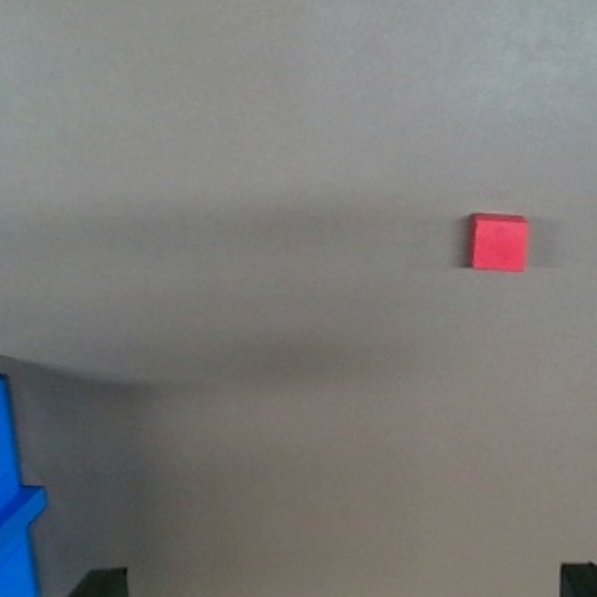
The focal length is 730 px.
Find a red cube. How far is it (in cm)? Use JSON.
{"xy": [499, 235], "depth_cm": 50.0}
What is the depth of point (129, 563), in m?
0.619
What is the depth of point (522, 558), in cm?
59.7
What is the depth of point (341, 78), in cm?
50.5
